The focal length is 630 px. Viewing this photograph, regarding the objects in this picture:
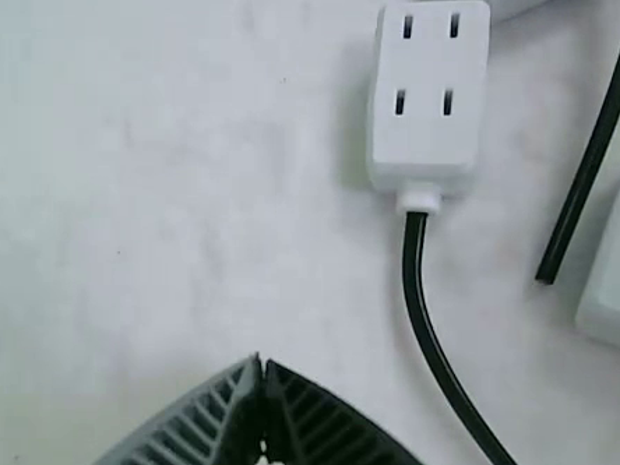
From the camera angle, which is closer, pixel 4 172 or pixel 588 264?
pixel 588 264

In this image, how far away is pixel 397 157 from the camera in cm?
16.1

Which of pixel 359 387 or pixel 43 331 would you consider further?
pixel 43 331

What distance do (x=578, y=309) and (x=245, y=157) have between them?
0.101 metres

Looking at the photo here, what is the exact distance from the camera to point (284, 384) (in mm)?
120

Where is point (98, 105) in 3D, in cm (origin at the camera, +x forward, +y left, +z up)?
(21.0, 7.0, 4.2)

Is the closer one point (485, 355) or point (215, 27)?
point (485, 355)

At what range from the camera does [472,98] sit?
0.529ft

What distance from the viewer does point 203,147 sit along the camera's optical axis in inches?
7.68

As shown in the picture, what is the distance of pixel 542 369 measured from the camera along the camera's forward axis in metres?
0.151

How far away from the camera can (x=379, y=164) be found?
16.2 cm

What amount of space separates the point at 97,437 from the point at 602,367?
0.129 m

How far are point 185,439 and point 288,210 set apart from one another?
0.089 meters

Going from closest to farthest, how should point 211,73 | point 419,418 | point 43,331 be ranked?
point 419,418
point 43,331
point 211,73

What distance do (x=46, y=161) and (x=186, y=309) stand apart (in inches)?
2.90

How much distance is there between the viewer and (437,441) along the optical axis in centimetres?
14.9

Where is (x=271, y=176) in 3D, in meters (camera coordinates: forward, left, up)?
(0.186, 0.011, 0.016)

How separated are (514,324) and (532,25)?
90mm

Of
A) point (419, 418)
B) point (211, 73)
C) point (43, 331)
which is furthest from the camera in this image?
point (211, 73)

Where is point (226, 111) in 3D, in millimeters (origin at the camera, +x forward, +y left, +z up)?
(199, 26, 38)

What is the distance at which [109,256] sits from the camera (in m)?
0.187

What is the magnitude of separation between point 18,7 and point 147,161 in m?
0.091

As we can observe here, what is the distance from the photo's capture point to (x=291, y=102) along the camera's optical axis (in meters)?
0.195
